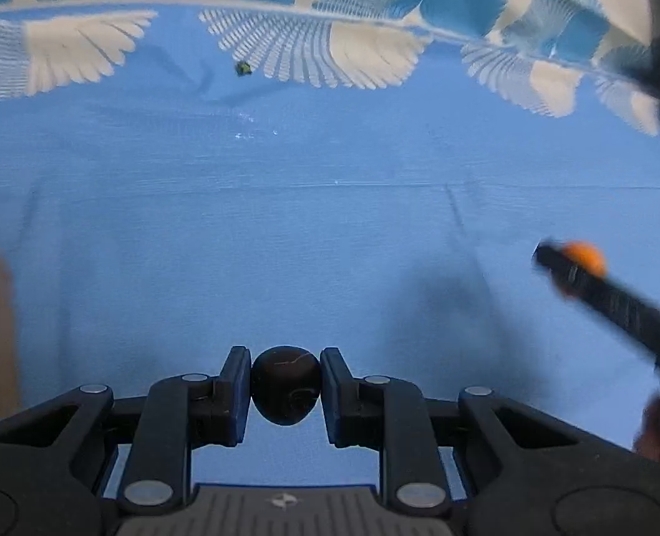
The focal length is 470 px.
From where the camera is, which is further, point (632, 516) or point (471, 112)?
point (471, 112)

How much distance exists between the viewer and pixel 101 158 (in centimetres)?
29.4

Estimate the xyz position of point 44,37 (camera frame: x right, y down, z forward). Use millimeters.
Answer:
(-245, -201, 310)

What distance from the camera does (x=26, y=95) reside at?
29.4cm

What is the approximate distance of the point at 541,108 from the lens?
0.528 meters

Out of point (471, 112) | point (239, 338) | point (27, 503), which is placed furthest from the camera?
point (471, 112)

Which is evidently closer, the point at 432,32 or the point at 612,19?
the point at 432,32

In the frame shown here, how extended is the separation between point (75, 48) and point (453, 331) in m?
0.382

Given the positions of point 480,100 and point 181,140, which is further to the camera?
point 480,100

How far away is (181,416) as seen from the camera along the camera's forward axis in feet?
0.266

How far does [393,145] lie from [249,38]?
16.9 cm

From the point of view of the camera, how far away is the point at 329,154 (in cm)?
36.4

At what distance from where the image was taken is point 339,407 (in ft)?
0.330

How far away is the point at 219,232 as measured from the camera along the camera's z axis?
0.984ft

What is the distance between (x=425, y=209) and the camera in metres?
0.371

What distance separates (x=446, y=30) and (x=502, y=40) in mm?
109

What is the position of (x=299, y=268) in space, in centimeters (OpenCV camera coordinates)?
(-2.0, 0.0, 30.7)

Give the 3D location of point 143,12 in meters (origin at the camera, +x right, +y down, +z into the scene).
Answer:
(-0.169, -0.237, 0.357)

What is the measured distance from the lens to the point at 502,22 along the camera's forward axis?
55.0 centimetres

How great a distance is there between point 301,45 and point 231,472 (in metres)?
0.378

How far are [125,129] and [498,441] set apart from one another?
32.5 centimetres

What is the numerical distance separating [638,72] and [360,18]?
0.651 meters

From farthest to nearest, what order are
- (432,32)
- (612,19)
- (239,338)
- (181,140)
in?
(612,19) → (432,32) → (181,140) → (239,338)
